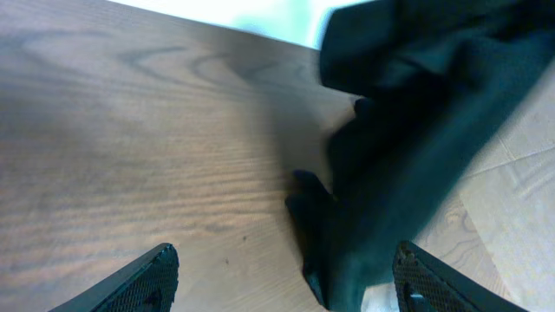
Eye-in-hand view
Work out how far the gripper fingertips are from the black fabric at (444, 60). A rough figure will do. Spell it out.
Twenty-five centimetres

